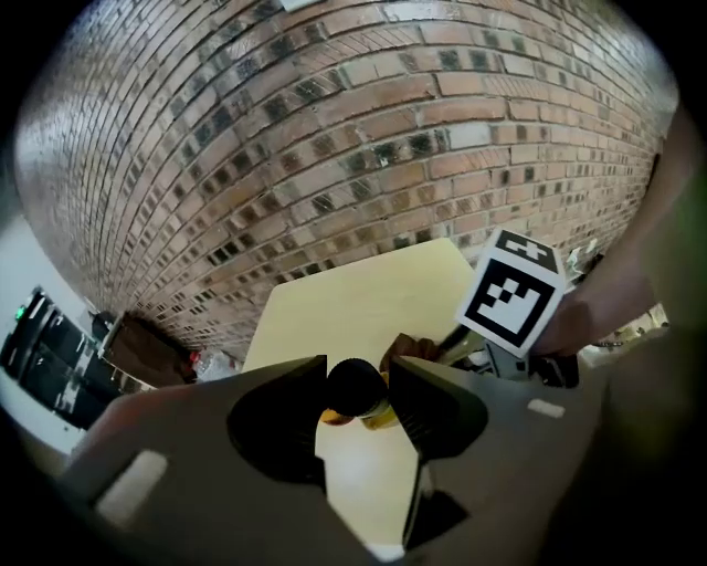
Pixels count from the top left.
For this image, determine the depth of pixel (276, 205). Give it in centimetres.
38.2 centimetres
How far apart are pixel (438, 244) and pixel (280, 356) in real space, point to point? Give it in centimetres.
50.7 centimetres
does the camera sit more than 80 centimetres from pixel (422, 230)
no
